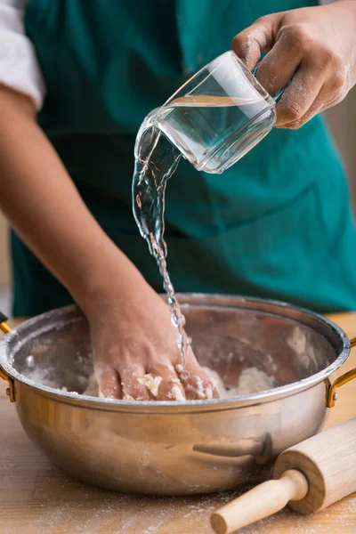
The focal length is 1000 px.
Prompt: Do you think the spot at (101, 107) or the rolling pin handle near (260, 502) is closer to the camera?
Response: the rolling pin handle near (260, 502)

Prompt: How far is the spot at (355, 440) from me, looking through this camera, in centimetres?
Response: The spot at (355, 440) sits about 87.1 centimetres away.

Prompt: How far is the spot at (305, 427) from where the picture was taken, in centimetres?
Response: It's about 88.5 centimetres away.

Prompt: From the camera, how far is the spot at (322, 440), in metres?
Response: It's about 0.859 metres away.

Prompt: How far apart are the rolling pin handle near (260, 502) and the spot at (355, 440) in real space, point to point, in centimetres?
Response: ~11.6 centimetres

